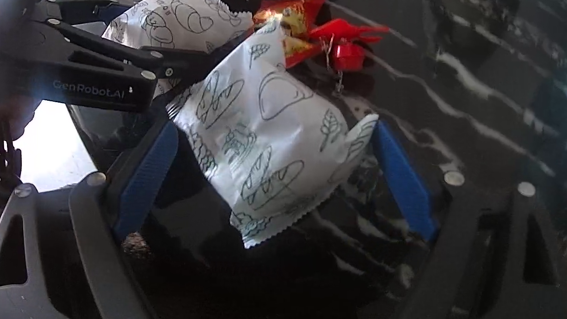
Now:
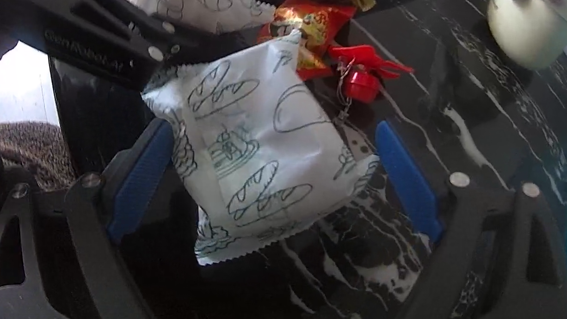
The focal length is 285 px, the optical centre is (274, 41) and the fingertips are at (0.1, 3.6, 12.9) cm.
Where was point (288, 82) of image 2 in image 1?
[263, 73]
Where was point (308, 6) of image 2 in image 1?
[282, 2]
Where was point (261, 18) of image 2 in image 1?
[242, 25]
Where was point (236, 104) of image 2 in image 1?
[231, 106]
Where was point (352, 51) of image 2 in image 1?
[327, 28]
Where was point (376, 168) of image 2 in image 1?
[373, 127]
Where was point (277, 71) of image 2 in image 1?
[252, 66]
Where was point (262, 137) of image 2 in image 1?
[256, 128]
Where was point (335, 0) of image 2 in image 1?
out of view
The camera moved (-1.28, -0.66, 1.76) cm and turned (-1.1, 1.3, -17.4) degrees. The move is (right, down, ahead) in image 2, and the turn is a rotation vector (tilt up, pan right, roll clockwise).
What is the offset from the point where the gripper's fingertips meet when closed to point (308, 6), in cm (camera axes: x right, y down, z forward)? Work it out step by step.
Match in image 1: (282, 2)
Lens distortion: small
Corrected for the turn = (282, 2) rotated by (1.1, -1.3, 17.4) degrees = (288, 0)
Disparity in x = 288 − 308 = -20 px
Pixels from centre = 288 − 274 = 14 px
Depth = (focal length × move right − pixels from centre × move ahead) ÷ disparity = (285 × (-1.28) − 14 × 1.76) ÷ (-20) = (-364.8 − 24.64) ÷ (-20) = -389.44 ÷ (-20) = 19.5 cm
Right of the camera = (x − centre x) × depth ÷ focal length = (308 − 274) × 19.5 ÷ 285 = 2.3 cm
Down from the camera = (y − centre y) × depth ÷ focal length = (6 − 41) × 19.5 ÷ 285 = -2.4 cm
Offset = (right, down, depth) − fingertips = (2.3, -2.4, 19.5) − (0.1, 3.6, 12.9) = (2.2, -6.0, 6.6) cm
Between the fingers? no
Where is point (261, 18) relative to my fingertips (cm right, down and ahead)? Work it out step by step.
Match in image 1: (242, 25)
Lens distortion: small
Corrected for the turn = (242, 25) rotated by (1.1, -1.3, 17.4) degrees = (243, 10)
Disparity in x = 243 − 261 = -18 px
Pixels from centre = 243 − 274 = -31 px
Depth = (focal length × move right − pixels from centre × move ahead) ÷ disparity = (285 × (-1.28) − (-31) × 1.76) ÷ (-18) = (-364.8 − (-54.56)) ÷ (-18) = -310.24 ÷ (-18) = 17.2 cm
Right of the camera = (x − centre x) × depth ÷ focal length = (261 − 274) × 17.2 ÷ 285 = -0.8 cm
Down from the camera = (y − centre y) × depth ÷ focal length = (18 − 41) × 17.2 ÷ 285 = -1.4 cm
Offset = (right, down, depth) − fingertips = (-0.8, -1.4, 17.2) − (0.1, 3.6, 12.9) = (-0.9, -5.0, 4.3) cm
Between the fingers? no
